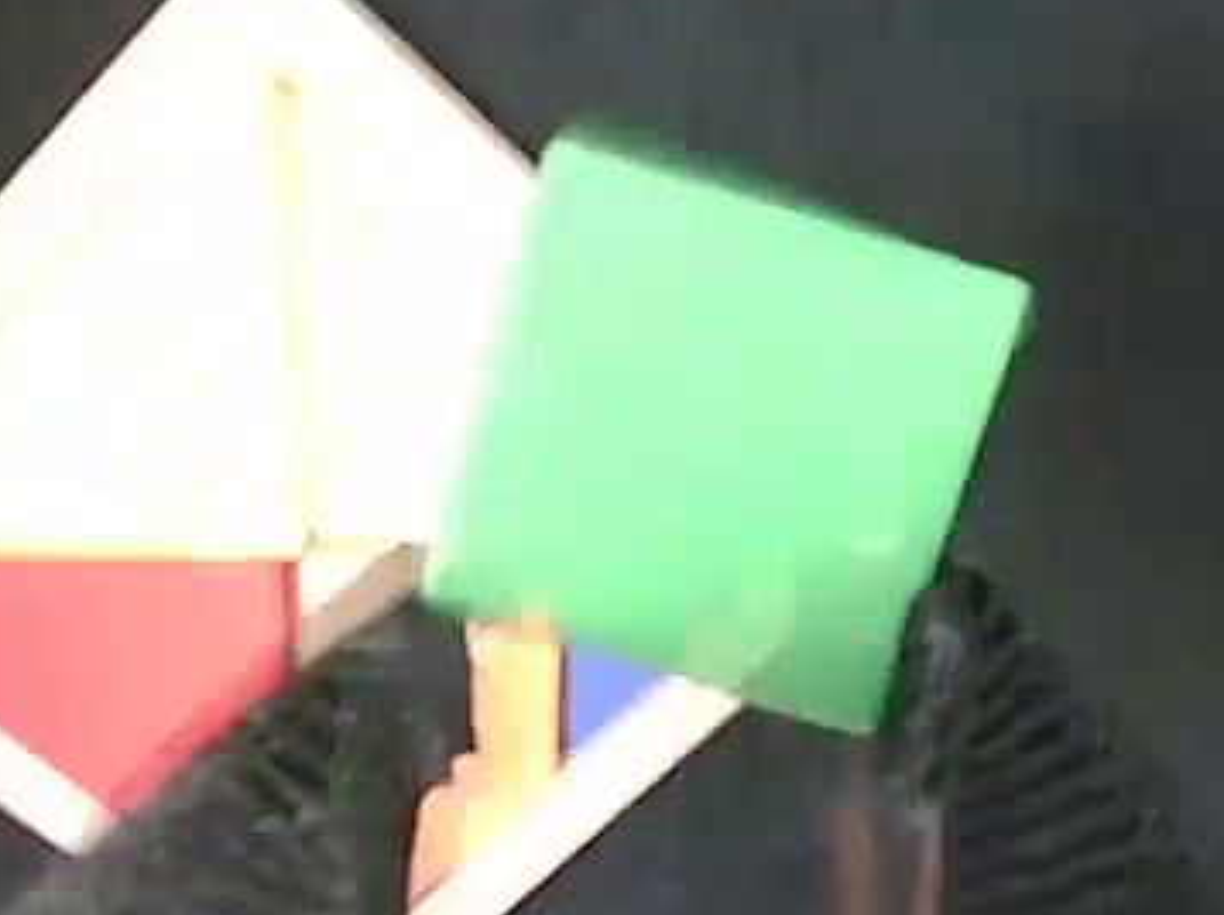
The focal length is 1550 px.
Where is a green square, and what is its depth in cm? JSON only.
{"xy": [742, 388], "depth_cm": 12.2}
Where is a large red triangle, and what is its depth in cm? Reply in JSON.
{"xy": [111, 663], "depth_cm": 22.2}
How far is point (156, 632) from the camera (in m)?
0.220
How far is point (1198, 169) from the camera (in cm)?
20.8
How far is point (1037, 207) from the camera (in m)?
0.209
